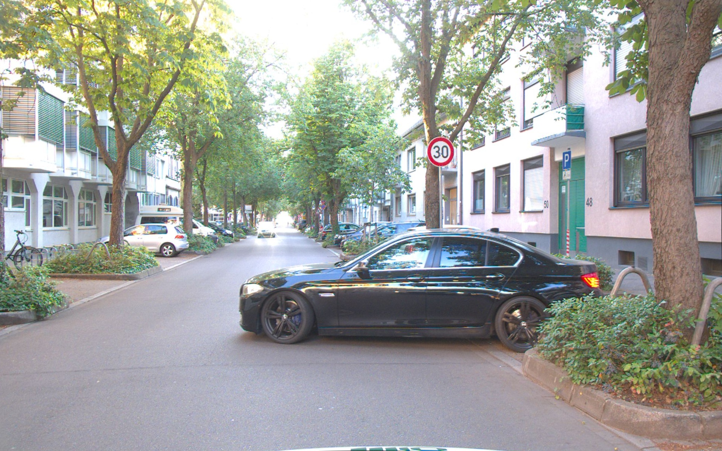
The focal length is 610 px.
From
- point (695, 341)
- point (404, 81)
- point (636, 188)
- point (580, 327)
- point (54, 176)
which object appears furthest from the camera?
point (54, 176)

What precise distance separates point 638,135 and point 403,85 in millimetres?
6548

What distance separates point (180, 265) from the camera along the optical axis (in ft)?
76.7

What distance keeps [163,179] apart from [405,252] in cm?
5005

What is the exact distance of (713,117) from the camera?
1319 centimetres

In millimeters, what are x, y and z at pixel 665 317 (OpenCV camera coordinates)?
(2537, 775, 5165)

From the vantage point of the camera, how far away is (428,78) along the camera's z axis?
12292 millimetres

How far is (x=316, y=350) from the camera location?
7.44 metres

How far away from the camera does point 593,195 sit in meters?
18.1

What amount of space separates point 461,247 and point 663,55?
10.5 feet

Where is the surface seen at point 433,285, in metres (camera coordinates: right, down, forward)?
(0.82, 0.75, 7.53)

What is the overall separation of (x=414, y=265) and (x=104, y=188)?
32.8m

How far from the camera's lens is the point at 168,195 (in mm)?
55359

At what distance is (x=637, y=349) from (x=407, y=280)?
3026 millimetres

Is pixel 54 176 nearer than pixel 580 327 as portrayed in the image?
No

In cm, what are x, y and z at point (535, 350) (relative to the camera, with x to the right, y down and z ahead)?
(180, 131, 650)

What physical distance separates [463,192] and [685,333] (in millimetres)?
26435

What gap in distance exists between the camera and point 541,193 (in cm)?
2231

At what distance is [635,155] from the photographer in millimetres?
17132

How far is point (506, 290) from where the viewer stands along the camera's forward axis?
738 cm

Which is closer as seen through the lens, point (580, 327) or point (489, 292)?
point (580, 327)

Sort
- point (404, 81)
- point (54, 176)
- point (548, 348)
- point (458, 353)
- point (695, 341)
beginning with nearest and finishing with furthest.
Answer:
point (695, 341)
point (548, 348)
point (458, 353)
point (404, 81)
point (54, 176)

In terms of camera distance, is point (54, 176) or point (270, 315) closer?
point (270, 315)
